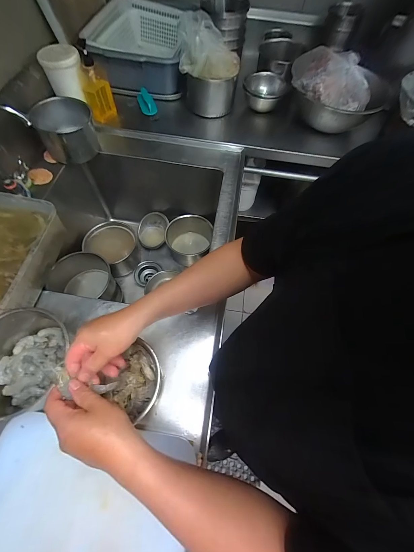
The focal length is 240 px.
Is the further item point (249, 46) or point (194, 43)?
point (249, 46)

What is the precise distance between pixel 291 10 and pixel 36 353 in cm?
153.8

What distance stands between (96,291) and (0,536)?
0.601 m

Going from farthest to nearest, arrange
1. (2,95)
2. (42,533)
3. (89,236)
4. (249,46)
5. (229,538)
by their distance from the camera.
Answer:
(249,46) → (89,236) → (2,95) → (42,533) → (229,538)

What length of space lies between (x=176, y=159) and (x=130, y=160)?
164 mm

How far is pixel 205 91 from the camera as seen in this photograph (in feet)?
2.676

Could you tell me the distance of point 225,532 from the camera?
0.254 m

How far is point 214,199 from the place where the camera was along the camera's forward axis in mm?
955

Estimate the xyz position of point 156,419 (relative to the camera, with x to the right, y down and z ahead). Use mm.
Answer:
(-99, 283, 471)

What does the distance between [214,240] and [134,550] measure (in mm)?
624

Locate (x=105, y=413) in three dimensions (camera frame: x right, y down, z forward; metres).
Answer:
(-0.126, 0.170, 0.296)

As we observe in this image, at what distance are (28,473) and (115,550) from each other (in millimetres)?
185

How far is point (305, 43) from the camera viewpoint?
989 millimetres

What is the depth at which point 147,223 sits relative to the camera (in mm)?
1034

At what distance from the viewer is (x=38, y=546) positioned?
357 mm

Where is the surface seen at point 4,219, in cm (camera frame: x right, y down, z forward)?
(-50.7, -14.2, 59.8)

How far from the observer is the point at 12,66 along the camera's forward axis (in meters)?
0.756

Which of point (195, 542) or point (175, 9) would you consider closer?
point (195, 542)

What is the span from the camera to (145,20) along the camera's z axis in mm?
1020

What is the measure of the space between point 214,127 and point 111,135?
0.380 metres

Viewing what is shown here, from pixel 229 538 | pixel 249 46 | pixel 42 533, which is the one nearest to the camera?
pixel 229 538

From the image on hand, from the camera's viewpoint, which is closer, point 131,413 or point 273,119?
point 131,413

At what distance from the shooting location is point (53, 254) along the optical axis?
1.918ft
